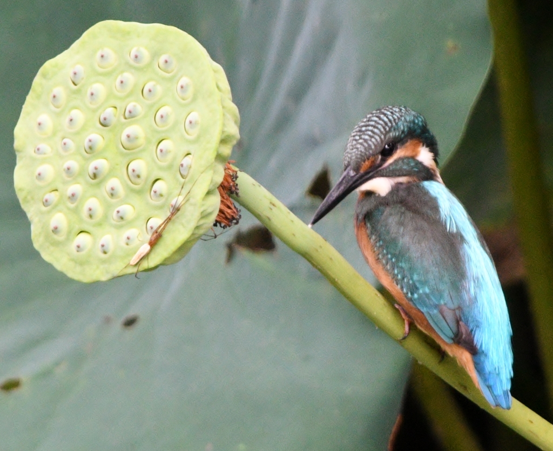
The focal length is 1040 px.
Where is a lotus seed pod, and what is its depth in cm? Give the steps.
Location: (124, 149)
Endpoints: (80, 279), (164, 27)
Size in the image = √((164 − 80)² + (279 − 27)²) = 266 px
Physical size ≈ 10.7 cm
Distance = focal length × physical size / size in the image = 1040 × 10.7 / 266 = 41.8 cm
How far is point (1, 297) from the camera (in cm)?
59.1
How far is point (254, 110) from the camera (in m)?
0.59
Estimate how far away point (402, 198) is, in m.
0.53
